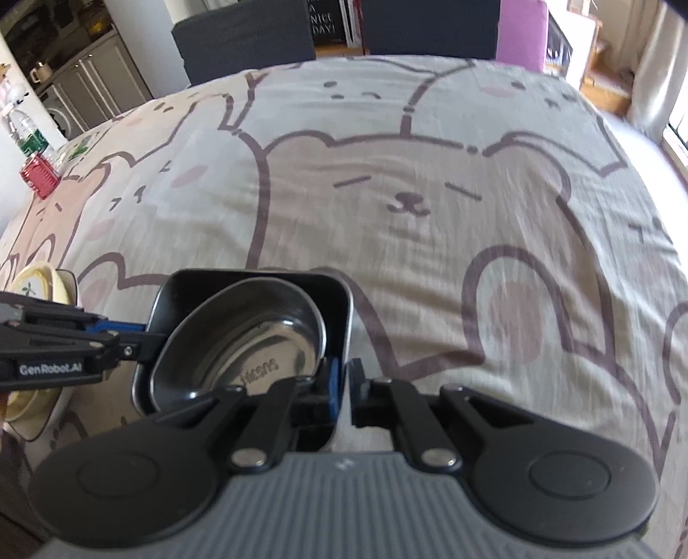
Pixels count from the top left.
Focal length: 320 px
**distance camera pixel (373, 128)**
From the viewpoint of this photo, pixel (373, 128) is 32.3cm away.

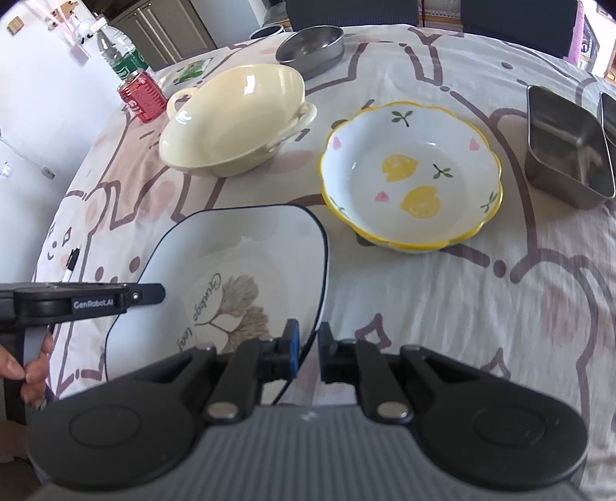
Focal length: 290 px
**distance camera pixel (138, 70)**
From the viewpoint of this photo, pixel (138, 70) is 35.8cm away.

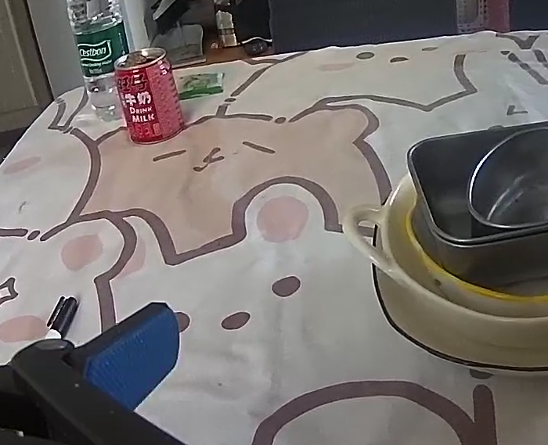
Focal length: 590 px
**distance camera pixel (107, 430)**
From the viewpoint of this photo, pixel (107, 430) is 7.5cm away.

